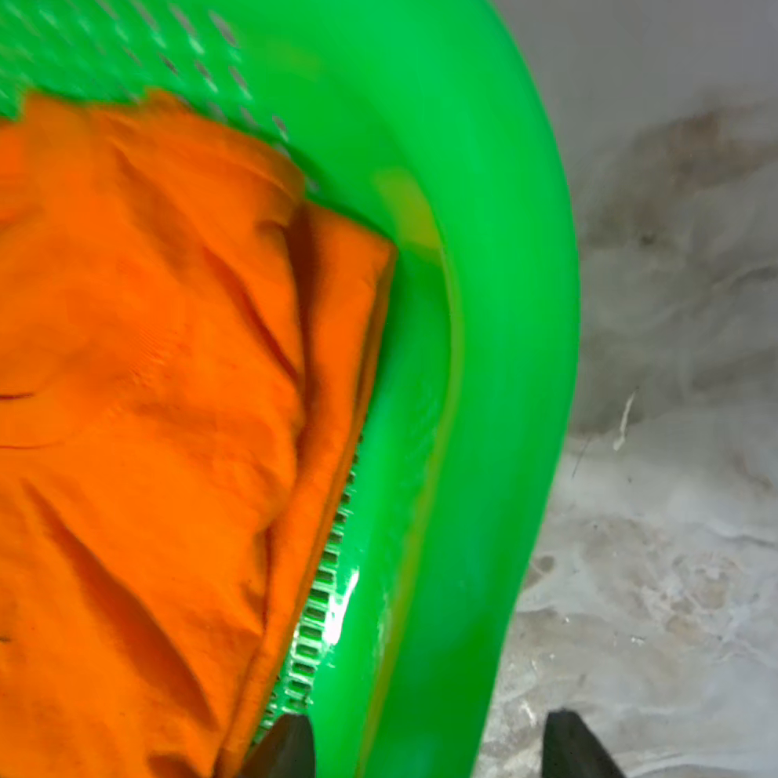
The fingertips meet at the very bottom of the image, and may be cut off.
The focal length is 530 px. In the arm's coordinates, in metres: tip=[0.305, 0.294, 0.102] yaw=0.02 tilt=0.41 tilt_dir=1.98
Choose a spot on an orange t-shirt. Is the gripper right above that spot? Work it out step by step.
Orange t-shirt: at (30, 398)
Spot straight below the gripper: (434, 739)
Gap right in the image ≈ -0.133 m
Gap up in the image ≈ 0.055 m
Image right, in the arm's axes = (cos(yaw), sin(yaw)) = (cos(0.02), sin(0.02)) = (1.000, 0.020)
Image up, in the arm's axes = (-sin(yaw), cos(yaw)) = (-0.020, 1.000)
Move = gap right × image right + gap up × image up = -0.133 × (1.000, 0.020) + 0.055 × (-0.020, 1.000) = (-0.134, 0.052) m
New position = tip + move = (0.305, 0.294) + (-0.134, 0.052) = (0.171, 0.346) m
Distance to move = √((-0.134)² + 0.052²) = 0.144 m
Lined up (within 0.02 m)? 0.144 ≥ 0.02, so no
